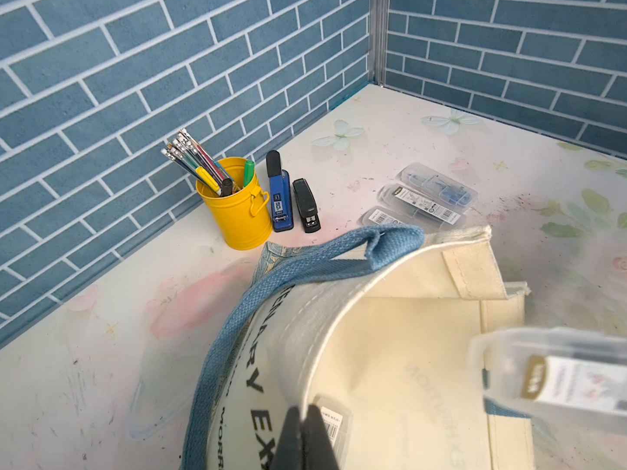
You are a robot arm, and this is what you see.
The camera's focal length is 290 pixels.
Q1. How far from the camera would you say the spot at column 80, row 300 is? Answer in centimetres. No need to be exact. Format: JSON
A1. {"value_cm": 49}

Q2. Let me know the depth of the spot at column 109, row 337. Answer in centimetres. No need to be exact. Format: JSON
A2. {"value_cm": 44}

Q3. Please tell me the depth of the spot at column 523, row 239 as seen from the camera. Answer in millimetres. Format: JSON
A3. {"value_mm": 456}

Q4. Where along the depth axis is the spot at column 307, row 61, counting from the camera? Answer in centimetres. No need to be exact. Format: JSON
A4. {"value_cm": 65}

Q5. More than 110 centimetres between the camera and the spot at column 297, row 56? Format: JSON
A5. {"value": false}

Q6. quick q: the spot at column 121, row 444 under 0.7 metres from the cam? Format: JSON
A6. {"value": true}

